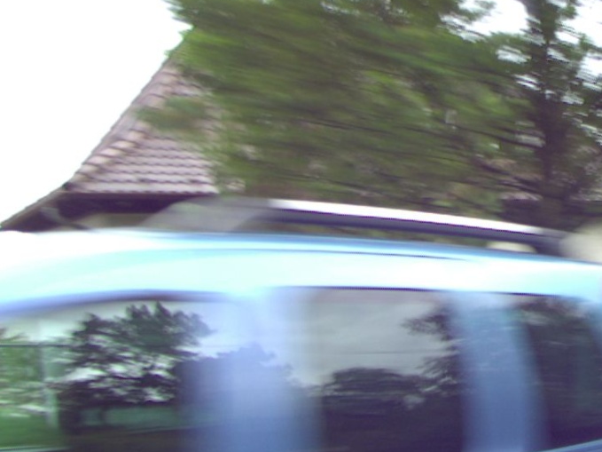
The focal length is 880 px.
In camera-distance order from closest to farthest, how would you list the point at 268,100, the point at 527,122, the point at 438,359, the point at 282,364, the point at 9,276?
the point at 9,276
the point at 282,364
the point at 438,359
the point at 268,100
the point at 527,122

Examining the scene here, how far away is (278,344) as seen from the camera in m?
2.34

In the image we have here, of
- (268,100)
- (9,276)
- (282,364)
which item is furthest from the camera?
(268,100)

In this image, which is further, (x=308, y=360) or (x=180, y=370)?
(x=308, y=360)

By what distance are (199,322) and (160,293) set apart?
125mm

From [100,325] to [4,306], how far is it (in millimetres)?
221

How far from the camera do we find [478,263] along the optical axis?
284 centimetres

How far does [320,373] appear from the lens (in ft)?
7.71

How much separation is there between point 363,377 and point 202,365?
1.61 ft

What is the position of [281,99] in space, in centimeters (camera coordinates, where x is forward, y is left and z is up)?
(553, 10, 72)

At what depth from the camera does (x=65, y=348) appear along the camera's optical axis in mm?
2080

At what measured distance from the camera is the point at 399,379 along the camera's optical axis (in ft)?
8.67

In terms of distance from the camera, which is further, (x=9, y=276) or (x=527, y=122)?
(x=527, y=122)

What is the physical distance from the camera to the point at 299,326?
2.44 m

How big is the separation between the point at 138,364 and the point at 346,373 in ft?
1.82

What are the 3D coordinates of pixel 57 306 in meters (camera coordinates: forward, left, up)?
(2.14, 0.55, -0.18)

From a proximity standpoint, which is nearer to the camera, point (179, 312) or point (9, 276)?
point (9, 276)

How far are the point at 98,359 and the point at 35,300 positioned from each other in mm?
191

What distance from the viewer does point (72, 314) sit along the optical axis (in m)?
2.12

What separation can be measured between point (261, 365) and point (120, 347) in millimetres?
349

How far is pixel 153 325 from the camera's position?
216cm

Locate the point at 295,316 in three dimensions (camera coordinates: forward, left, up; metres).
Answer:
(2.35, 0.01, -0.23)

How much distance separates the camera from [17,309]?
2.09m
